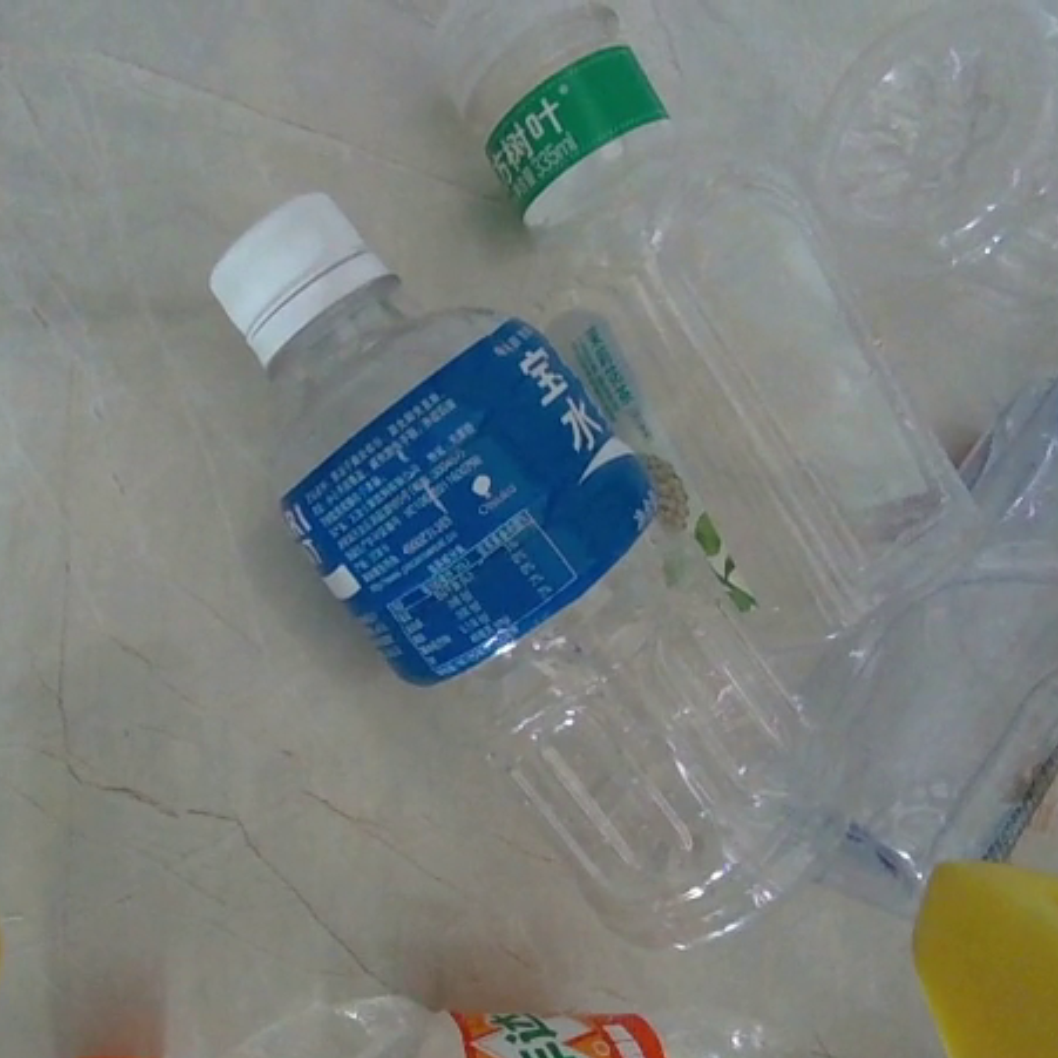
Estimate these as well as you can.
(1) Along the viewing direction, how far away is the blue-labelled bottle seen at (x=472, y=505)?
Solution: 6.2 inches
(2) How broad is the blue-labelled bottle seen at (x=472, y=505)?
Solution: 2.3 inches
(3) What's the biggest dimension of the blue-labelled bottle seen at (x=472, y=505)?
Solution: 6.1 inches
